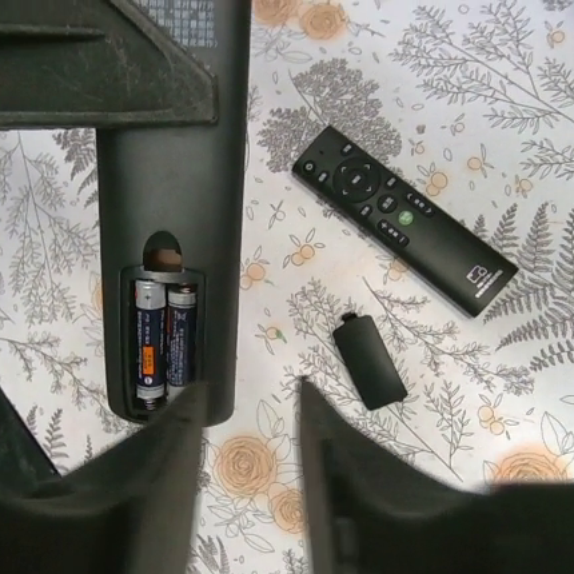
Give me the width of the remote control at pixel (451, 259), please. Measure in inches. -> 1.5 in.
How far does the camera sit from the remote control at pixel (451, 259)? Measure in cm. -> 31.5 cm.
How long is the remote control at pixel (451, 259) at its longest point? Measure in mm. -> 147 mm.
